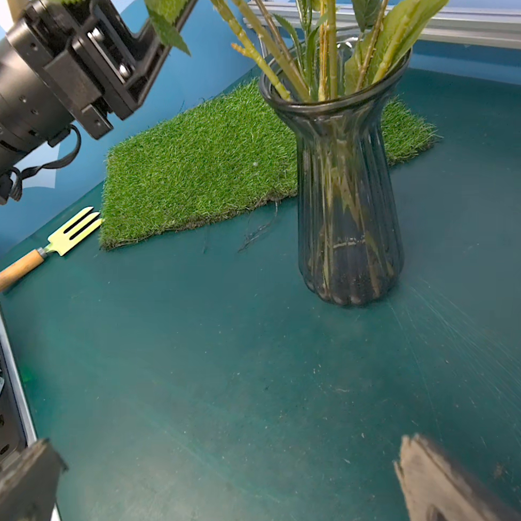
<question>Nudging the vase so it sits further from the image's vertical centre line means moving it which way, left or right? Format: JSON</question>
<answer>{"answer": "right"}</answer>
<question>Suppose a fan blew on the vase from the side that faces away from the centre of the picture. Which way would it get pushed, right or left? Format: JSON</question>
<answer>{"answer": "left"}</answer>
